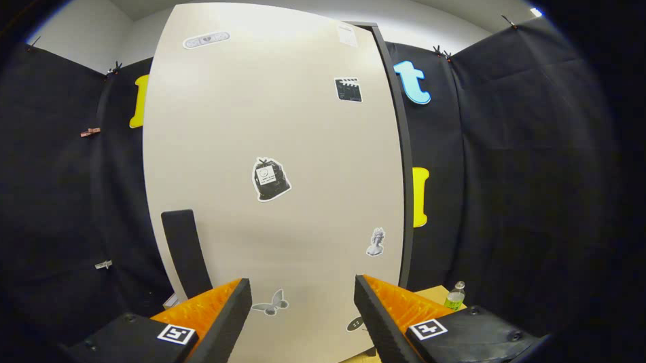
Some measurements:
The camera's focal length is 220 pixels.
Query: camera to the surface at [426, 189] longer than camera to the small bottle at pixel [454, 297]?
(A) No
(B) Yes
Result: B
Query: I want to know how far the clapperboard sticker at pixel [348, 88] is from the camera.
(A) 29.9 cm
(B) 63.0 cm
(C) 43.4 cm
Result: A
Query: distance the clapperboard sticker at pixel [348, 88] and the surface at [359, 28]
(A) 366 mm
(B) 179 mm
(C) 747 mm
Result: B
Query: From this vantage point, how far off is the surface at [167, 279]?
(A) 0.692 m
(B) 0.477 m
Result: A
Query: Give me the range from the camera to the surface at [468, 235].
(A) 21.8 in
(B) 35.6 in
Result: B
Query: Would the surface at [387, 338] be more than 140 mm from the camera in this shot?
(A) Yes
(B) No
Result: B
